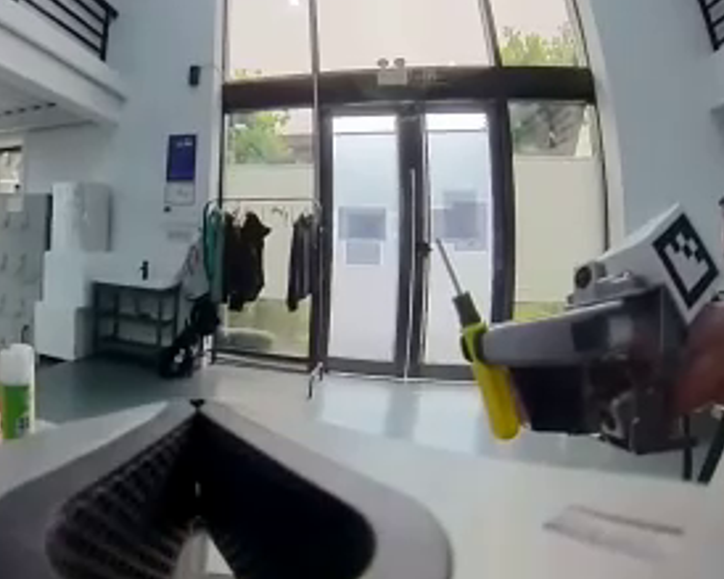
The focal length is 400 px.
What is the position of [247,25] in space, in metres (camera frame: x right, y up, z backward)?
(-0.954, 2.605, -3.296)

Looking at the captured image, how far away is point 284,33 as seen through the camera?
10.934 ft

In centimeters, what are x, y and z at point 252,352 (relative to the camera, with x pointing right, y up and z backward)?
(-97.9, -61.4, -368.1)

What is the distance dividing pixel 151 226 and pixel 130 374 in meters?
1.340

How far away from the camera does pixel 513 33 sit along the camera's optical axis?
3461 mm

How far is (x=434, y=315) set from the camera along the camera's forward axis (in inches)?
145.85

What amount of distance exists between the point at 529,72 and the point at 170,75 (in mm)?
3342

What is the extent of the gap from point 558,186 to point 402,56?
178.4 cm

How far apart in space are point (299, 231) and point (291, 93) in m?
1.331

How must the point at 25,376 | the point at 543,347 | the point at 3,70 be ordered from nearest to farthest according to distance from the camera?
the point at 543,347 → the point at 25,376 → the point at 3,70

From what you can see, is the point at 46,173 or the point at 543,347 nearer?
the point at 543,347

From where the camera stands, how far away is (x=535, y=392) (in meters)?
0.284

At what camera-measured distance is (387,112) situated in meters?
3.501

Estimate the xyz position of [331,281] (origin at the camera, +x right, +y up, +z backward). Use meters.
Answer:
(-0.262, 0.067, -3.643)

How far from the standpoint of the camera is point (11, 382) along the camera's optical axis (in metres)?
0.429

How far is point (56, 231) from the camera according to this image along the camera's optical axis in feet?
8.936

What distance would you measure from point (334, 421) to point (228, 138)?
8.526 ft

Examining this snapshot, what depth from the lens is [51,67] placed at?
2.035m

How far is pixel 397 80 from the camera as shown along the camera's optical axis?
342.3cm

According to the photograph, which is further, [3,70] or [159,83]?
[159,83]

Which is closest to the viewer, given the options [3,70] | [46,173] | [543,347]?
[543,347]

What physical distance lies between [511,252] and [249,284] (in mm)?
2246

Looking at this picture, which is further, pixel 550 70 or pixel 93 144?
pixel 550 70
